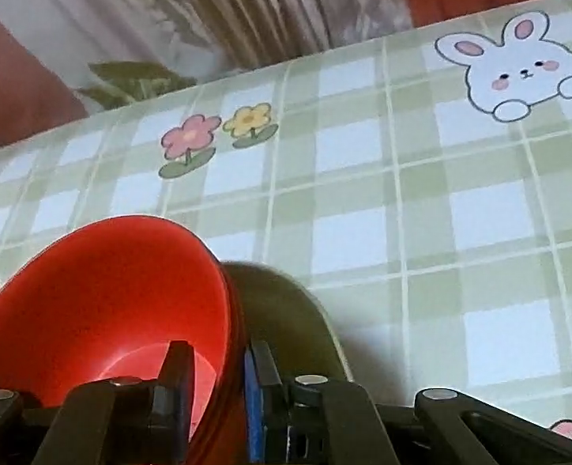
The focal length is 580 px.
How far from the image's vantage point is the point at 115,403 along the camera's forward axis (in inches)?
3.46

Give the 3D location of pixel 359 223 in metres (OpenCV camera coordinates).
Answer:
(0.035, -0.004, 0.278)

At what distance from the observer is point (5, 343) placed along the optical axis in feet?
0.632

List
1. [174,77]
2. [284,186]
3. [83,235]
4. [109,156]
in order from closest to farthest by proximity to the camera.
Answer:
[83,235], [284,186], [109,156], [174,77]

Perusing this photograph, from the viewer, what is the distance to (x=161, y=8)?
39.9 cm

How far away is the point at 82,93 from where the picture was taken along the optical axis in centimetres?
47.4

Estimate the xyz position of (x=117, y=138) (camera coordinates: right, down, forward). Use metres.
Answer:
(-0.118, -0.066, 0.401)

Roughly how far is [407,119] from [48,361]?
214mm

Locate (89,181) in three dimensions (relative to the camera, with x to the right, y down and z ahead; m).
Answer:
(-0.131, -0.034, 0.380)

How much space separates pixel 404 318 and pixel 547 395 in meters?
0.068

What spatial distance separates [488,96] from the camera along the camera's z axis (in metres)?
0.296

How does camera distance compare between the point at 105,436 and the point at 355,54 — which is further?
the point at 355,54

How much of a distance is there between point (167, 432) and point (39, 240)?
302mm

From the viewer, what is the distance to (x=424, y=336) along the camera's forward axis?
232 mm

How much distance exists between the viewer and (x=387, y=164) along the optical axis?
0.294 metres

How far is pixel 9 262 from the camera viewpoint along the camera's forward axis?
1.180 ft

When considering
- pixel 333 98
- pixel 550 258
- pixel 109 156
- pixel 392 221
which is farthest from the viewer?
pixel 109 156

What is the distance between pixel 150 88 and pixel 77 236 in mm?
299

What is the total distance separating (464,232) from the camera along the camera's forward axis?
254mm

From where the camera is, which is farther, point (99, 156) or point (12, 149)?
point (12, 149)

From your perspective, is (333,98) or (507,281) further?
(333,98)

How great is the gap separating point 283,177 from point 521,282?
14.0 centimetres

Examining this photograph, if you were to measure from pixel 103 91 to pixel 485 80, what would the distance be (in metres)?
0.313
